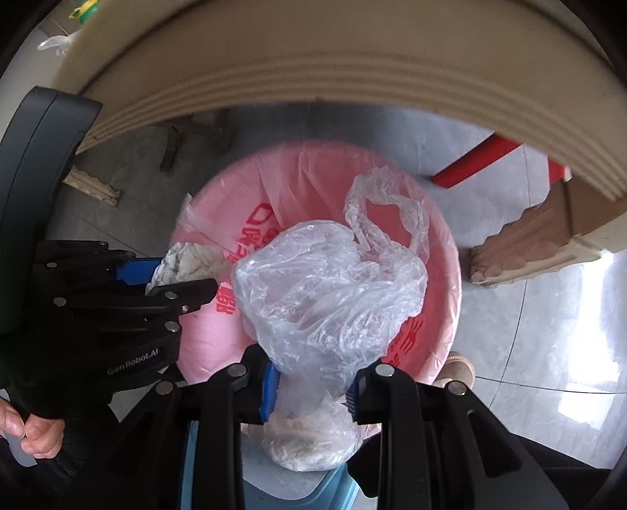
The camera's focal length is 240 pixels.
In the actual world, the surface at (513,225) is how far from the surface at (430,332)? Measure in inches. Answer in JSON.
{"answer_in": 8.3}

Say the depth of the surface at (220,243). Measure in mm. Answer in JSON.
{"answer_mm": 252}

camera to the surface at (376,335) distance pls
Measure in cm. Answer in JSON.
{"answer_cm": 8.5}

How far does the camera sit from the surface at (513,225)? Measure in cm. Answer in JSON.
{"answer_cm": 22.6}

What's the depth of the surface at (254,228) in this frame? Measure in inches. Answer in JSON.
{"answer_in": 11.3}

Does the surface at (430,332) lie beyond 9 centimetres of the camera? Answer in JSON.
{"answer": true}

